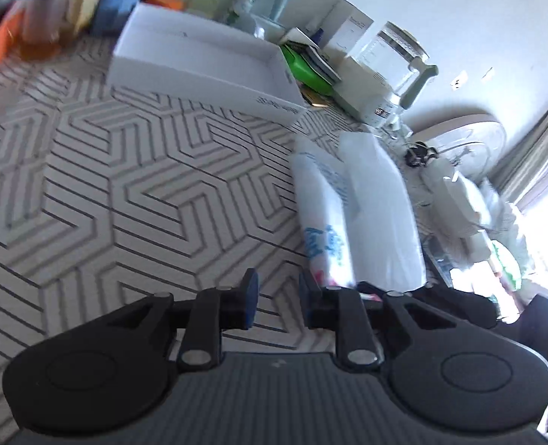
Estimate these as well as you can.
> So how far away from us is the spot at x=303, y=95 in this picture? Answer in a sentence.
Seen from the camera, the spot at x=303, y=95 lies at a depth of 50.8 cm.
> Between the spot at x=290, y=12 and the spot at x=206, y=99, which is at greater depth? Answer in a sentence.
Of the pair the spot at x=290, y=12 and the spot at x=206, y=99, the one farther out is the spot at x=290, y=12.
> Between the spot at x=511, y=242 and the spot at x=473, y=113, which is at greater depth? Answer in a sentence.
From the camera's viewpoint, the farther of the spot at x=511, y=242 and the spot at x=473, y=113 is the spot at x=511, y=242.
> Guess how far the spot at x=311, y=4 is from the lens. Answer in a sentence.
From the viewpoint of this photo, the spot at x=311, y=4 is 48.4 cm away.
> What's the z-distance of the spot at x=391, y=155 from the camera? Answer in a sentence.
The spot at x=391, y=155 appears at a camera distance of 59.2 cm.
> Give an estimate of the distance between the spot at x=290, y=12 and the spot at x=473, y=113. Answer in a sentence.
The vector from the spot at x=290, y=12 to the spot at x=473, y=113 has a length of 119.1 cm.
